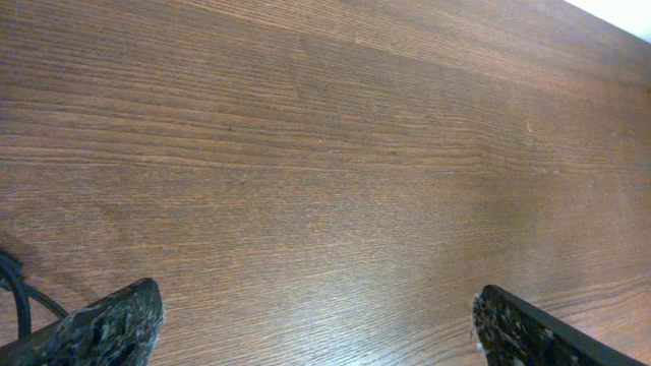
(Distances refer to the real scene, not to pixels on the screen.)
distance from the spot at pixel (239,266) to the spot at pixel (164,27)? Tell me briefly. Roughly 152 millimetres in a straight line.
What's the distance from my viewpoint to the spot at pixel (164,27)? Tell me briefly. Looks like 199 millimetres.
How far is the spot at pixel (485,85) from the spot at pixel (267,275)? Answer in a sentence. The distance is about 298 millimetres.
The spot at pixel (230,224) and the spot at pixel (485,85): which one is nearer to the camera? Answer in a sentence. The spot at pixel (230,224) is nearer.
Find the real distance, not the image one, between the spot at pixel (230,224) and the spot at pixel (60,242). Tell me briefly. Best guess: 83 millimetres.
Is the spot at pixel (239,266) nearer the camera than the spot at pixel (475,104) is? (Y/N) Y
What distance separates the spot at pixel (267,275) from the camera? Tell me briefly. About 208 millimetres from the camera.
